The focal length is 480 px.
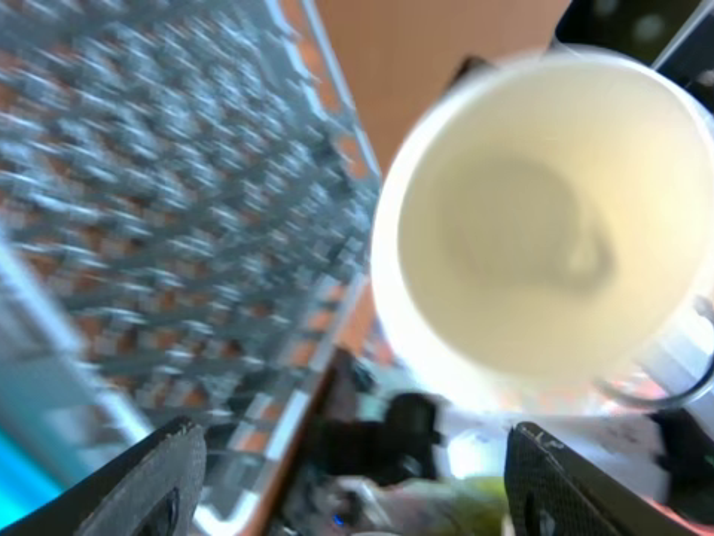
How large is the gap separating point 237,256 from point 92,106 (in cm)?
18.2

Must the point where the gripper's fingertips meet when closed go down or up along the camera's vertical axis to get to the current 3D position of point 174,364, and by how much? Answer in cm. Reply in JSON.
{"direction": "down", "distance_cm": 4.6}

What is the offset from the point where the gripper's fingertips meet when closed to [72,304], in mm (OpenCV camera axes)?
(-202, -8, 247)

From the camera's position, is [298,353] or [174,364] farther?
[298,353]

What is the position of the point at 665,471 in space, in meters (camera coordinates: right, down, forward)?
(0.257, 0.169, 0.397)

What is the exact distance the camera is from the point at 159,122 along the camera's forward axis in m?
0.434

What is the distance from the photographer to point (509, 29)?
75.0 cm

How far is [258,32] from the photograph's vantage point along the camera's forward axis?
22.83 inches

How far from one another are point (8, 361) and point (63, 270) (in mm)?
102

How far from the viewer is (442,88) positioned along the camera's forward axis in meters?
0.826

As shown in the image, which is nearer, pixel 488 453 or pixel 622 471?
pixel 622 471

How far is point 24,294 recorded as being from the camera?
0.225 metres

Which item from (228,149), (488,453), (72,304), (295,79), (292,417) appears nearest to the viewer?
(72,304)

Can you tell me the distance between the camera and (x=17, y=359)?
25.2cm

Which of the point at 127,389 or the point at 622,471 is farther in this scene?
the point at 622,471

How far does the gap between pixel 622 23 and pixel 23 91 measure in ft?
1.201

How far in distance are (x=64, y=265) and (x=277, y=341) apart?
0.206 m

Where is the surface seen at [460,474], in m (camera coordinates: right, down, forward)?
(0.097, 0.194, 0.452)

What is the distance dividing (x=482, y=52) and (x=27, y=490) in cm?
79.7

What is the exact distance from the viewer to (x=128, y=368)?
14.54 inches

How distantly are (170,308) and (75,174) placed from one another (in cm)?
12.9

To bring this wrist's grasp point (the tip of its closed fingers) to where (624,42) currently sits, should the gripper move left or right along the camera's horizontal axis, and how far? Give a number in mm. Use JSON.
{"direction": "right", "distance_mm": 109}

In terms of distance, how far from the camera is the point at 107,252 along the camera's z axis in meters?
0.374

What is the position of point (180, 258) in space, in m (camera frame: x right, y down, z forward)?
(-0.158, -0.009, 0.434)

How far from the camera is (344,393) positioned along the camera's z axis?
2.106 feet

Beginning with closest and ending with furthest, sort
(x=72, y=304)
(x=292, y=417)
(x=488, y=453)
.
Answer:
1. (x=72, y=304)
2. (x=292, y=417)
3. (x=488, y=453)

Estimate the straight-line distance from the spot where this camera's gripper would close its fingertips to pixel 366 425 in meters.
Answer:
0.456
